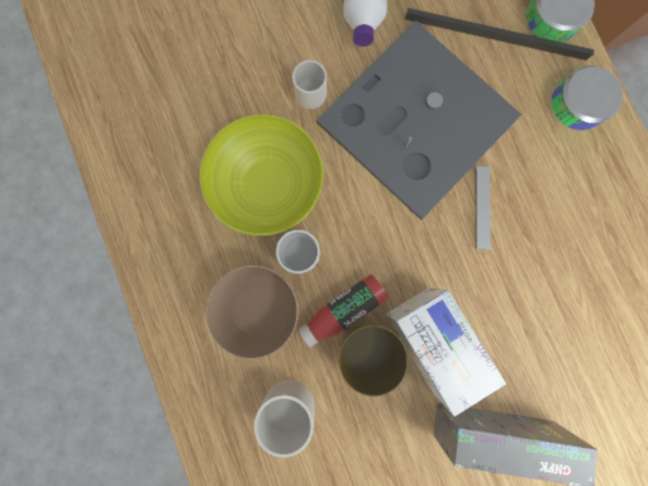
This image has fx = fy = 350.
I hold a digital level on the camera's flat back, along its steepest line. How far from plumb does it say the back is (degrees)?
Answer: approximately 85 degrees
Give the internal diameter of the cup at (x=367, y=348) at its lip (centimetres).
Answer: approximately 8.3cm
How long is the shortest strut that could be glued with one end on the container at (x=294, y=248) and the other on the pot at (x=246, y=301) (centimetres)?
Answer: approximately 0.9cm
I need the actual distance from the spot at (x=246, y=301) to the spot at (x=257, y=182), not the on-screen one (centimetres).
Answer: approximately 17.5cm
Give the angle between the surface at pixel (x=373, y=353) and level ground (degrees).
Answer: approximately 0 degrees
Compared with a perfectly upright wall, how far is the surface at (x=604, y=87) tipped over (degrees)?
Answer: approximately 90 degrees
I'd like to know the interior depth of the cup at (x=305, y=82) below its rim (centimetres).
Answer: approximately 4.2cm
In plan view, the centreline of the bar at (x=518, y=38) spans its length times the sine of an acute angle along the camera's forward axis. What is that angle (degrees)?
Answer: approximately 14 degrees
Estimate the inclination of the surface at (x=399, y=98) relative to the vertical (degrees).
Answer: approximately 90 degrees
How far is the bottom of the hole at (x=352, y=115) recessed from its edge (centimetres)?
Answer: approximately 1.0cm
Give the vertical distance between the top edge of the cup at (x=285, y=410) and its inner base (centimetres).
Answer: approximately 5.8cm
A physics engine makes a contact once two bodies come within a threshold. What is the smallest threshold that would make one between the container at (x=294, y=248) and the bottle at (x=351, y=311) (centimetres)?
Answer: approximately 5.2cm
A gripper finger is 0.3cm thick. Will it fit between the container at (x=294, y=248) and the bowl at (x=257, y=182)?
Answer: yes
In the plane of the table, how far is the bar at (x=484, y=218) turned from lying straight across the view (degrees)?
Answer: approximately 88 degrees
